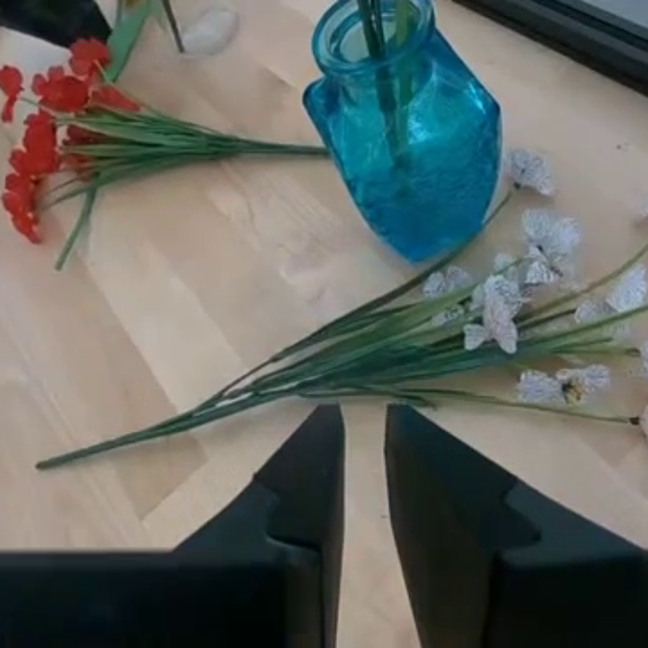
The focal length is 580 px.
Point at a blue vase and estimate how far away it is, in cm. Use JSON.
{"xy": [402, 107], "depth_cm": 22.3}
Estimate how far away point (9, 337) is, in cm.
39.3
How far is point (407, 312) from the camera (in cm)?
27.8
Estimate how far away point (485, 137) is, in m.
0.23
